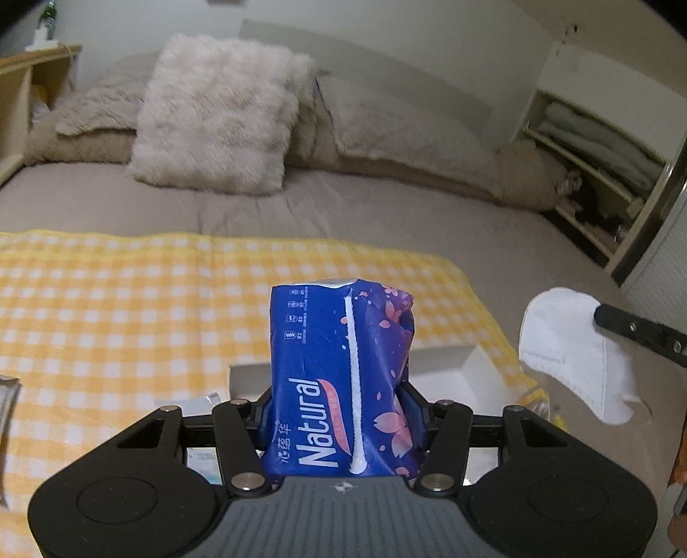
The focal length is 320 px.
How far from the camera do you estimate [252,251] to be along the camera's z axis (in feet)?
1.58

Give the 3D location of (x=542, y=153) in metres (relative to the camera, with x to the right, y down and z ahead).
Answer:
(0.989, -0.798, 1.215)

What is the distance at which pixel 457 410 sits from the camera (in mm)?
94

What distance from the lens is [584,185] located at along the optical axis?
116.6cm

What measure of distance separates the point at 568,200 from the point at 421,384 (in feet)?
4.70

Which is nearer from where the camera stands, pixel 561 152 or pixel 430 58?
pixel 430 58

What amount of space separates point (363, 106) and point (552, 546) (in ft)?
3.29

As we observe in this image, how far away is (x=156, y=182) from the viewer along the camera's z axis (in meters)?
0.54

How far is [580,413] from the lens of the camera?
1.430 feet

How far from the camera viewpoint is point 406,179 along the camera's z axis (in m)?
0.92

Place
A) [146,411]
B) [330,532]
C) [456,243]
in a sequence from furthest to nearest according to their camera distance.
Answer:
[456,243], [146,411], [330,532]

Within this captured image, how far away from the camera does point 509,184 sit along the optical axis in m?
1.09

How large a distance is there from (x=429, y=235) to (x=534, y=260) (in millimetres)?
401

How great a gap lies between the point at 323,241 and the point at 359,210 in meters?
0.19

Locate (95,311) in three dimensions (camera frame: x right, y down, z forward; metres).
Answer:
(-0.303, -0.003, 0.309)

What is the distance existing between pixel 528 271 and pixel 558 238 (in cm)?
57.1

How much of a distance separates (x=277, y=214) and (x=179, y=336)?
0.34m

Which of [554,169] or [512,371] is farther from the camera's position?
[554,169]

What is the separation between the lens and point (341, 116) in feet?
2.56

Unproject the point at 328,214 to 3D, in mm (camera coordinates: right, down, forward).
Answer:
(-29, -205, 642)

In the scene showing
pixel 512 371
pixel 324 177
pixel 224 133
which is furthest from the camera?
pixel 324 177

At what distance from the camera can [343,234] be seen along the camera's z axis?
597mm

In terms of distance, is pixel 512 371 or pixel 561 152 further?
pixel 561 152
